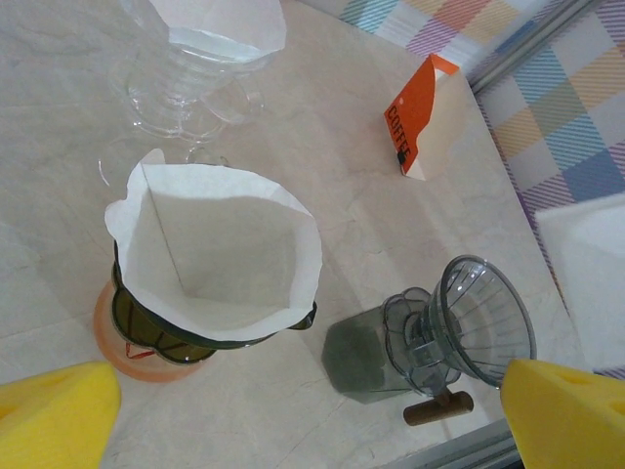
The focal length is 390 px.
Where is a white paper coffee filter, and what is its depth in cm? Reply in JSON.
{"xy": [220, 248], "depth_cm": 23.7}
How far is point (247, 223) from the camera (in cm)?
22.6
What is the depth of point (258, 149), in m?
0.470
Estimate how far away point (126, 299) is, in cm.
23.8
